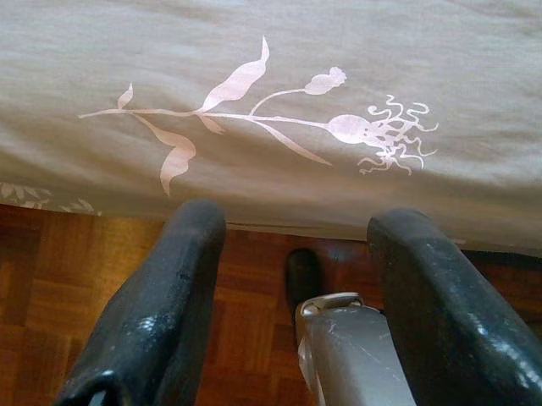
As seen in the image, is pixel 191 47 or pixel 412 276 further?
pixel 191 47

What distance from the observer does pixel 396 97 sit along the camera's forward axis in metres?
0.23

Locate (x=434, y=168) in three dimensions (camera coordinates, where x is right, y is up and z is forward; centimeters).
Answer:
(11.0, 2.4, 23.5)

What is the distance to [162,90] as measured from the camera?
0.814ft

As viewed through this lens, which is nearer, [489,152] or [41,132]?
[489,152]

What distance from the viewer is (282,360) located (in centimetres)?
69.1

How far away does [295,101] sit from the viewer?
0.785 ft

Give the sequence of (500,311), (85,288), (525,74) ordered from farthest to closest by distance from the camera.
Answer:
(85,288) > (525,74) > (500,311)

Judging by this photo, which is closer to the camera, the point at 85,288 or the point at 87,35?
the point at 87,35

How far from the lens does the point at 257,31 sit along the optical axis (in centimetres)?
24.4

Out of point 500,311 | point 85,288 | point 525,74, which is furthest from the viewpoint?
point 85,288

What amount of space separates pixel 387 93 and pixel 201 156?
5.48 inches

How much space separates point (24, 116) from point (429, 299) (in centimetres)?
30.8

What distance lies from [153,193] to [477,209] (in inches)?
9.74

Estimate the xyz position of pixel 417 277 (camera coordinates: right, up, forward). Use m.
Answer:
(0.030, -0.015, 0.071)

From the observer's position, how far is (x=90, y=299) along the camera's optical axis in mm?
712

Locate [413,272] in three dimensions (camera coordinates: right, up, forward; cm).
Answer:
(3.0, -1.5, 7.3)

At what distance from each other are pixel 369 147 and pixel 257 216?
107mm

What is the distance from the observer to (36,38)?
10.17 inches

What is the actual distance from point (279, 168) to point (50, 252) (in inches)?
26.94

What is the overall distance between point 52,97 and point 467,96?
298mm

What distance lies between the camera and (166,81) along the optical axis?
0.25 meters

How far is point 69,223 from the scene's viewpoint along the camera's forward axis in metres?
0.72
